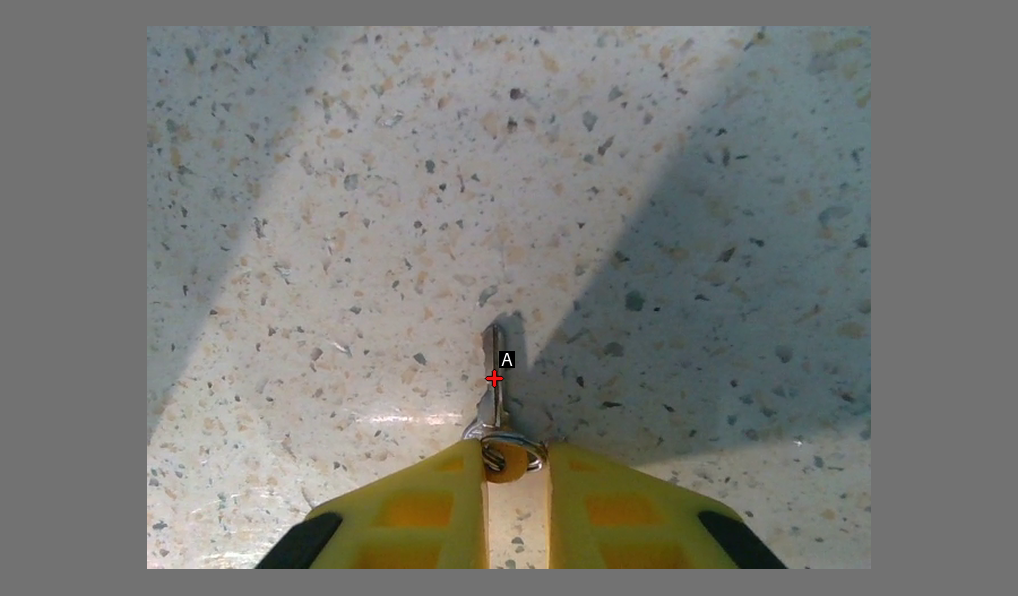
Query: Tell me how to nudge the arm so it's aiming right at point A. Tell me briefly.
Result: Translate 5 mm left and 17 mm up.
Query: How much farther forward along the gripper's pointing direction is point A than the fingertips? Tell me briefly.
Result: 7 mm from the fingertips.
